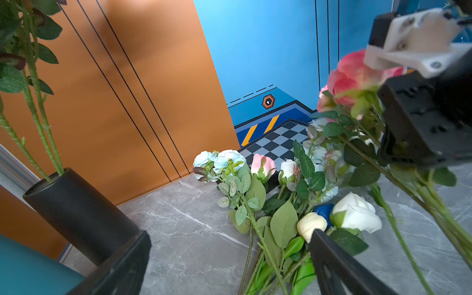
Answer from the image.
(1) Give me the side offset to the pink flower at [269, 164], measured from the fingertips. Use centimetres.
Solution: 8.3 to the right
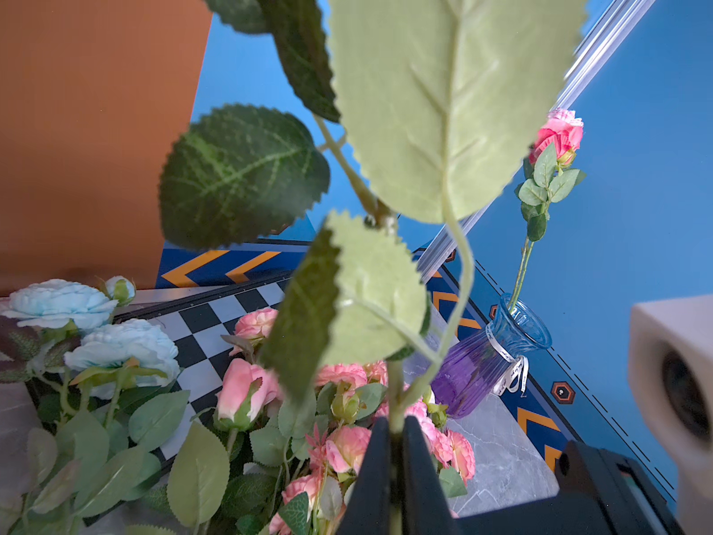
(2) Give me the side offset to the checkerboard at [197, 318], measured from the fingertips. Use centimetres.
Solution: 25.0 to the left
